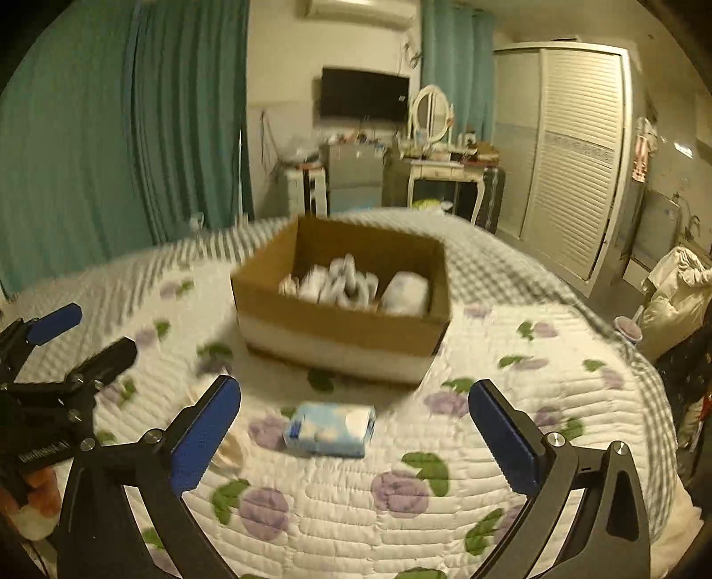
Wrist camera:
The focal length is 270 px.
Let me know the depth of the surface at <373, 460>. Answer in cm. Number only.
20.0

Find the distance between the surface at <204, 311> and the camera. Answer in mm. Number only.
356

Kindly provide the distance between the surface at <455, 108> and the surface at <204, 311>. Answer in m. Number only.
2.580

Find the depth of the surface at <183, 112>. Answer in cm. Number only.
135.3

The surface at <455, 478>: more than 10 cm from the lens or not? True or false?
True

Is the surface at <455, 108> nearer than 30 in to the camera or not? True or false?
False

